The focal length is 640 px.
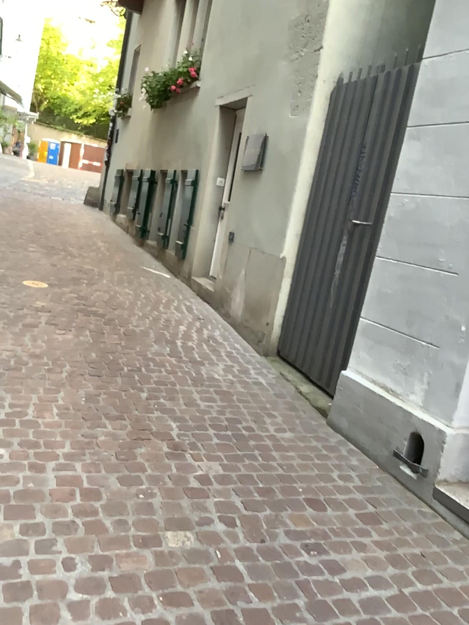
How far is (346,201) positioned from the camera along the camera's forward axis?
4116 mm

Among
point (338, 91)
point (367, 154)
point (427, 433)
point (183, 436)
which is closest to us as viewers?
point (427, 433)

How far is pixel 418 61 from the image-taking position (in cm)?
348

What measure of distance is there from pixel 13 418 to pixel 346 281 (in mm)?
2104

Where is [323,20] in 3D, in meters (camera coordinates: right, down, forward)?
(0.64, -2.12, 4.53)

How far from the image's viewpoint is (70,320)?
4.65 m

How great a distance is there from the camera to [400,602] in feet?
7.04

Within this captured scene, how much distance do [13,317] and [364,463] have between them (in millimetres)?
2637

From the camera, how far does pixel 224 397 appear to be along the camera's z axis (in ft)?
12.4

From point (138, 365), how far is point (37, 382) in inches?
30.0

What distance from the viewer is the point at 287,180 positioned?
4.77 metres

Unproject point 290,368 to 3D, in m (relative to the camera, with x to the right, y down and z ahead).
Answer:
(0.40, 0.40, 4.59)

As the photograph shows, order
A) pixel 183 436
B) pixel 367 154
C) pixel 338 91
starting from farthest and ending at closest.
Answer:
pixel 338 91
pixel 367 154
pixel 183 436

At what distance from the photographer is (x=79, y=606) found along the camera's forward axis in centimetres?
186

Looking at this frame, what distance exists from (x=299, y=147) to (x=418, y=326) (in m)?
1.98

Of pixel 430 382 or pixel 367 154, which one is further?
pixel 367 154

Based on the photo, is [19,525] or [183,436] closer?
[19,525]

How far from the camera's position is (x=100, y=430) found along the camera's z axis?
3.01m

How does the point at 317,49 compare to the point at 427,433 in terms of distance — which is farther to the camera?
the point at 317,49

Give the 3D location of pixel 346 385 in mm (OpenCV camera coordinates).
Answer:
(630, 410, 3576)

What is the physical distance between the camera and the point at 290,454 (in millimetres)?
3166

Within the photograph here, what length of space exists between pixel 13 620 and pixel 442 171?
8.45 feet

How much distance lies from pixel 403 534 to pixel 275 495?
53 centimetres
